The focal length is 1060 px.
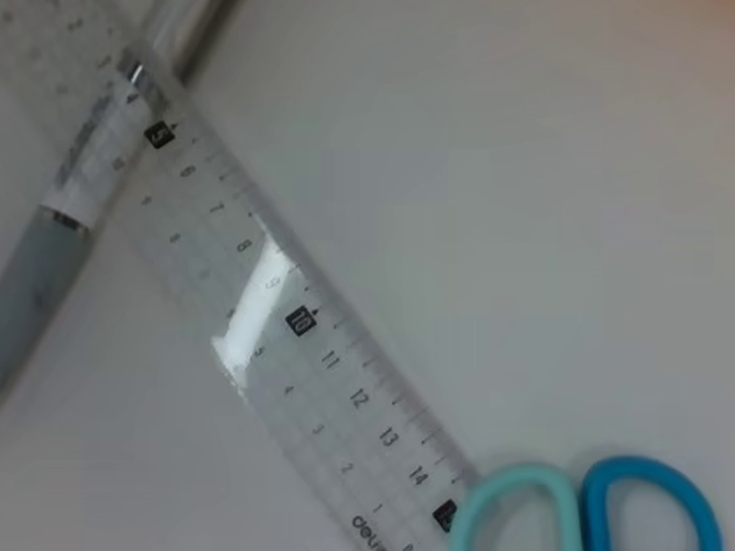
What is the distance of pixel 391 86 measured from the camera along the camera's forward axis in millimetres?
237

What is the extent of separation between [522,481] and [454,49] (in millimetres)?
97

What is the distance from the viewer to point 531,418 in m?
0.217

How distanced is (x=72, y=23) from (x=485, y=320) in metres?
0.114

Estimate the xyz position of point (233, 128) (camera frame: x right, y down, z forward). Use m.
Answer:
(-0.030, -0.033, 0.236)

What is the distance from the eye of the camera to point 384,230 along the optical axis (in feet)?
0.749

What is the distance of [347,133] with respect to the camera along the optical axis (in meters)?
0.234

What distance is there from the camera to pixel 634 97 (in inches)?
9.18

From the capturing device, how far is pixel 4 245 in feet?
0.759

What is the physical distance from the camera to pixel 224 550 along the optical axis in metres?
0.213

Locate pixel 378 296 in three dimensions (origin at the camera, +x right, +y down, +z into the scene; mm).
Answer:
(2, 4, 225)

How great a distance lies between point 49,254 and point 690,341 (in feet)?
0.445

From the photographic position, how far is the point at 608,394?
8.55 inches

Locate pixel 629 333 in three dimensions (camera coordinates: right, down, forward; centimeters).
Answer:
(5.5, 1.2, 22.0)

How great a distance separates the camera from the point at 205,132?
233 mm

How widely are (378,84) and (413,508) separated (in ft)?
0.305

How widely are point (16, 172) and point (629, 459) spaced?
0.144 metres

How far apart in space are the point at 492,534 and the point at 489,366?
0.112 feet
